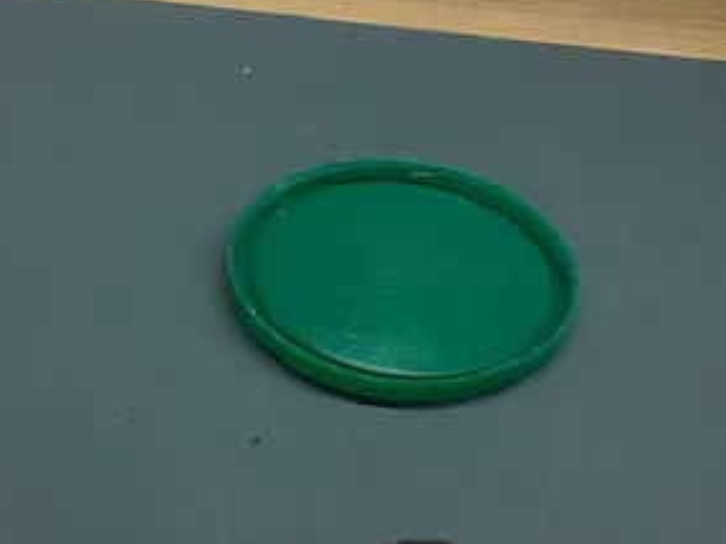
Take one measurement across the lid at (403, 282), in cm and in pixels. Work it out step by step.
Actual size ≈ 8.8 cm
Edge pixels: (228, 282), (578, 282)
Apparent size = 578 − 228 = 350 px
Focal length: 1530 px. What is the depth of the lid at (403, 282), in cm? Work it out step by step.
Distance from the camera = focal length × actual size ÷ apparent size = 1530 × 8.8 ÷ 350 = 38.5 cm
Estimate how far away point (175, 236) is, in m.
0.401
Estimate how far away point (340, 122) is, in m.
0.446
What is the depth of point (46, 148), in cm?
42.7
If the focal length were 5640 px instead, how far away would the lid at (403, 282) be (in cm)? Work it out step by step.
Distance from the camera = focal length × actual size ÷ apparent size = 5640 × 8.8 ÷ 350 = 141.8 cm
